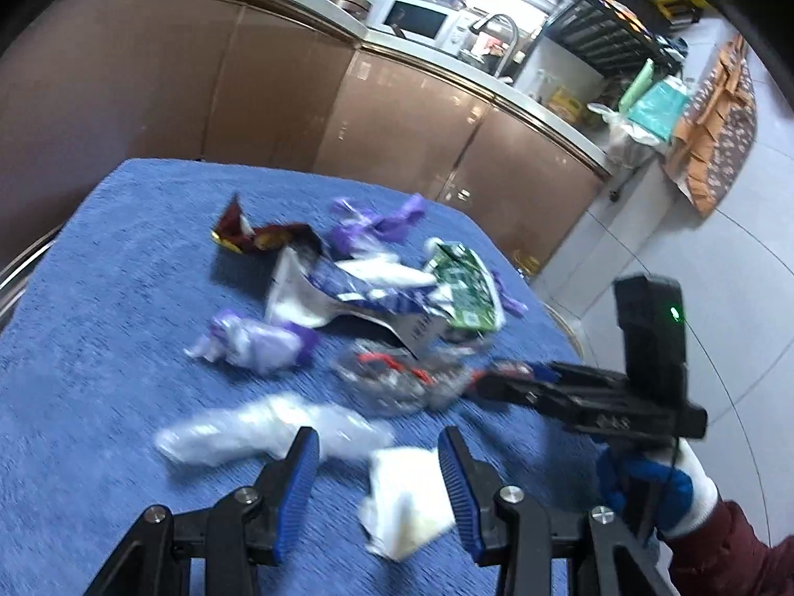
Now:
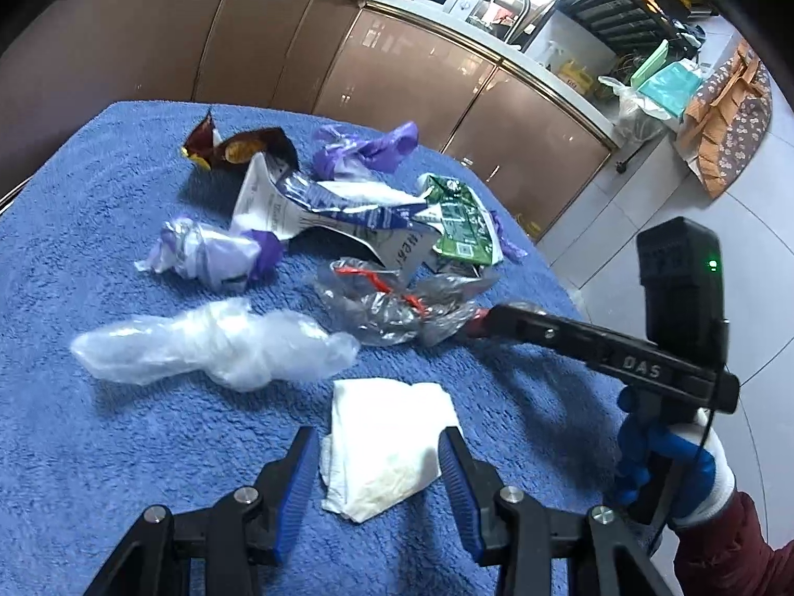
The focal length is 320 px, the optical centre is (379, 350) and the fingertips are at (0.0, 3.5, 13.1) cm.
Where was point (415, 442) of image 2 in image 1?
[437, 497]
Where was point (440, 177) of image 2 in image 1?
[446, 244]
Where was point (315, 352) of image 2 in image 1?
[362, 439]
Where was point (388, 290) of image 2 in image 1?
[401, 369]
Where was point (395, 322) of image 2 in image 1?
[407, 394]
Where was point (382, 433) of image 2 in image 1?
[411, 492]
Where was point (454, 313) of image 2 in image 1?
[455, 380]
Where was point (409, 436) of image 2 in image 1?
[432, 492]
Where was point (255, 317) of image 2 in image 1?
[311, 411]
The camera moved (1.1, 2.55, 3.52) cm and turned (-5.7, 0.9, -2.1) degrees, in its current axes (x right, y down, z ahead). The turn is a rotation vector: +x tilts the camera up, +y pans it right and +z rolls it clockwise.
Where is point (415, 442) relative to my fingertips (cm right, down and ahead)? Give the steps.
In image 1: (437, 497)
Lens distortion: too large to triangulate
Depth by eye ≈ 13.3 cm
Right of the camera ≈ 1.5 cm
Down from the camera ≈ 4.0 cm
Offset = (right, down, depth) - fingertips = (1.5, 4.0, 13.3) - (0.0, 3.5, 13.1) = (1.5, 0.5, 0.2) cm
Would the fingertips close on that exact spot? yes
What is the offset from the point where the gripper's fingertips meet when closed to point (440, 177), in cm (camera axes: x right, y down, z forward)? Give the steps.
In image 1: (446, 244)
Lens distortion: too large to triangulate
Depth by eye ≈ 27.0 cm
Right of the camera ≈ 5.8 cm
Down from the camera ≈ -16.5 cm
Offset = (right, down, depth) - fingertips = (5.8, -16.5, 27.0) - (0.0, 3.5, 13.1) = (5.8, -20.0, 13.9) cm
Would the fingertips close on that exact spot? no
